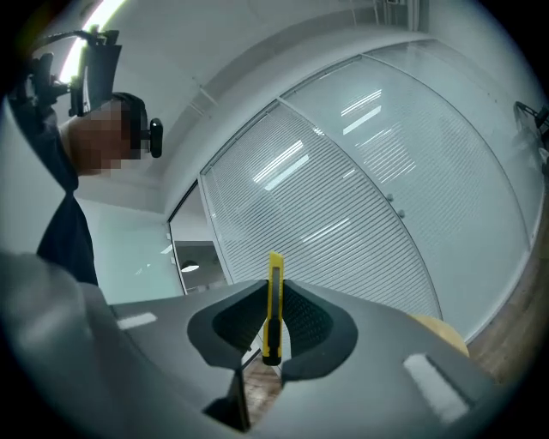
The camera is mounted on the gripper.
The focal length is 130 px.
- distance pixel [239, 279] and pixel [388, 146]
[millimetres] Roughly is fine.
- 1320 mm
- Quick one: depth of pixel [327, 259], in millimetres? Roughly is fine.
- 655 mm
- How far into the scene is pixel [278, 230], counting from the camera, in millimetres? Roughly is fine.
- 818 mm
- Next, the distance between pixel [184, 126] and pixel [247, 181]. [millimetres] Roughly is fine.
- 1853 mm
